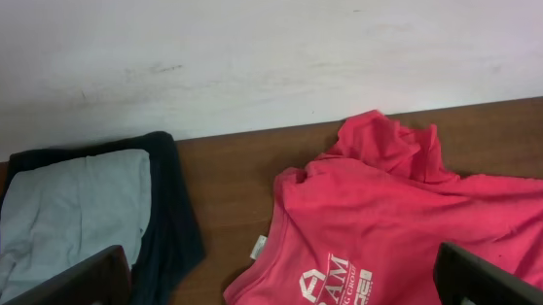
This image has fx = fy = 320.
In this picture, how far from the camera is the point at <416, 210>? (in millimetres) Roughly is fine.
=> 450
Quick one: the point at <483, 201> or the point at <361, 44>, which is farther out from the camera?
=> point at <483, 201>
Out of the point at <109, 43> and the point at <308, 104>, which one is the farther away?
=> point at <308, 104>
Please determine how far apart the point at <416, 210> and the point at <483, 201> are. (in millimetres) Roughly is fine.
=> 104
The point at <155, 17> vs the point at <468, 20>: is the first one nearer the camera? Reply YES or NO.
=> YES
Using depth, how far is the point at <308, 104> from the point at <155, 17>? (in millimetres) Roughly is fine.
=> 248
Not the pixel distance, the real one: how far is the point at <361, 44> from the point at <468, 20>? (in millimetres) Roughly is fine.
=> 126
